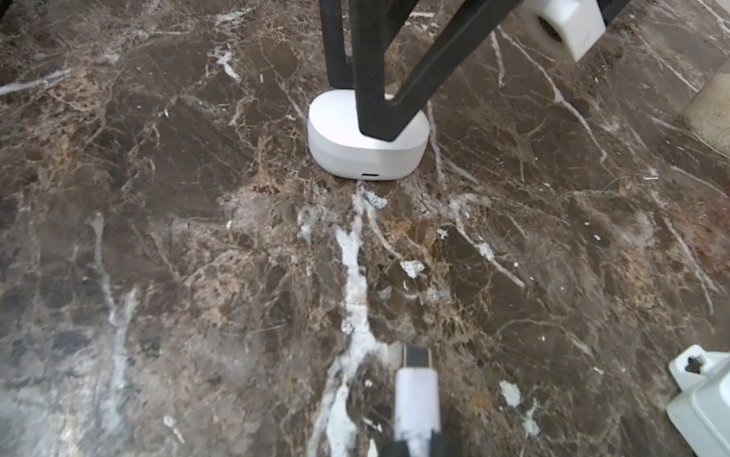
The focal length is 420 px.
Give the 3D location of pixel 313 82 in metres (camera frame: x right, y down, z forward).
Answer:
(-0.029, -0.081, 0.252)

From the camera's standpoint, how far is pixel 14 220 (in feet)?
0.574

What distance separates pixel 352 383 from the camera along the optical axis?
0.153 meters

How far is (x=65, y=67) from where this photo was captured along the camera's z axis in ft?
0.749

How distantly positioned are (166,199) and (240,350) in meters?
0.074

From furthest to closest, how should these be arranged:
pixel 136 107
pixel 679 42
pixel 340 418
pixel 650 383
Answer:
pixel 679 42
pixel 136 107
pixel 650 383
pixel 340 418

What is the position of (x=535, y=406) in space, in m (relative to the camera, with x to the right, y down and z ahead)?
(0.067, 0.065, 0.156)

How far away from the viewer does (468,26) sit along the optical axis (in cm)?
14.0

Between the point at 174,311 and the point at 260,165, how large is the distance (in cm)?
7.6

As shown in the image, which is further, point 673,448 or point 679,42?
point 679,42

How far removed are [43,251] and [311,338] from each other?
0.102m

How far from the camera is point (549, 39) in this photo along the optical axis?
0.201 meters

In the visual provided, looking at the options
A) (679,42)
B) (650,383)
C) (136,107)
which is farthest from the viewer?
(679,42)

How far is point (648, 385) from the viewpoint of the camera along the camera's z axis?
0.548ft

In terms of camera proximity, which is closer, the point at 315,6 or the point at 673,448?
the point at 673,448

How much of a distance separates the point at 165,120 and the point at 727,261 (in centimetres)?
31.5

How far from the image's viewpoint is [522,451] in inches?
5.74

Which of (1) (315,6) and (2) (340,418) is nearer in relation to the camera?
(2) (340,418)

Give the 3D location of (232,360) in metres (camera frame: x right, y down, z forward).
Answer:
(-0.045, 0.043, 0.153)

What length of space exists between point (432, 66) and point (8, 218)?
0.555 ft

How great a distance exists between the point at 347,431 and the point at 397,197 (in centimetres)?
10.5

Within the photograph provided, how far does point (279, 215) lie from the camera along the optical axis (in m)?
0.192

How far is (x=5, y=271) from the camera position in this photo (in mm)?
163
